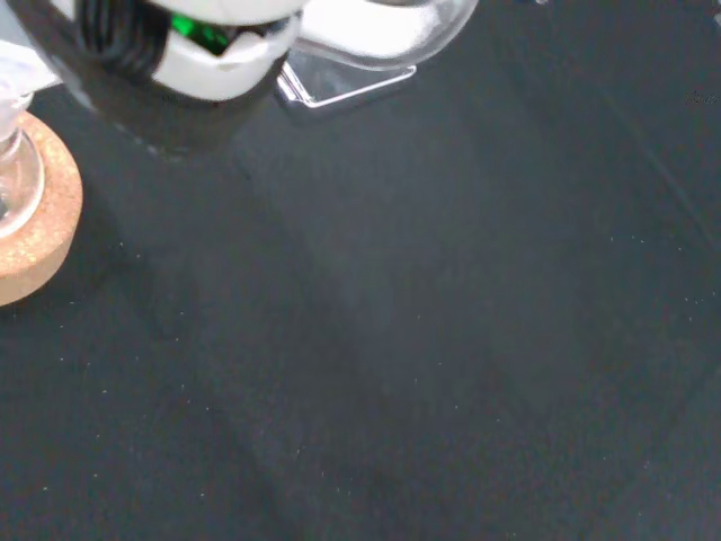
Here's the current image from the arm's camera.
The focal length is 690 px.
From the camera, how far is the spot at (x=34, y=231)? Answer in mm. A rough figure will do. Leave out the unit.
245
What is the distance between the spot at (x=34, y=231) and the spot at (x=468, y=59), measured point to point? Answer in mm. A rough figure will do. Leave out the unit.
317
Which of the spot at (x=652, y=45) or the spot at (x=305, y=250) is the shorter distance from the camera?
spot at (x=305, y=250)
Pick the nearer of the spot at (x=309, y=242) and the spot at (x=468, y=59).
spot at (x=309, y=242)
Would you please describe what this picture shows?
A mostly bare, dark surface dotted with small pale specks is seen from above, with part of a black and white device and some clear items at the top, and a glass vessel on a round base at the left.
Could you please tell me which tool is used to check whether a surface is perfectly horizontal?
A spirit level.
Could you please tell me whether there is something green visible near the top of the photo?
Yes, a small green patch.
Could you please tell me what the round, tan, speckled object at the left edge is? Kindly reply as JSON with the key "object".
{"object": "cork ring stand"}
